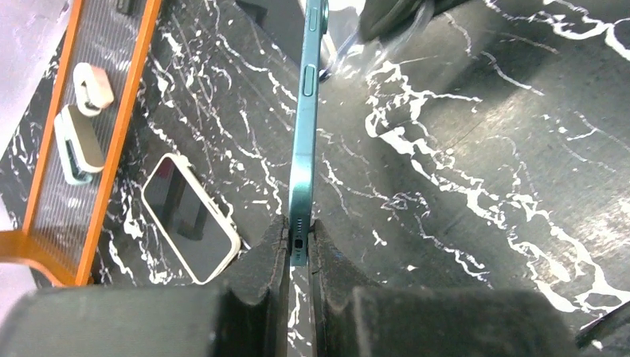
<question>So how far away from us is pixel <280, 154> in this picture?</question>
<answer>34.2 cm</answer>
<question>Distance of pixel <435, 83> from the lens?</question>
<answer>27.9 cm</answer>
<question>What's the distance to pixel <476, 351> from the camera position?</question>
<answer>3.1 cm</answer>
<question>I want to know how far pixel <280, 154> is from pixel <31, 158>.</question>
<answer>50.8 cm</answer>
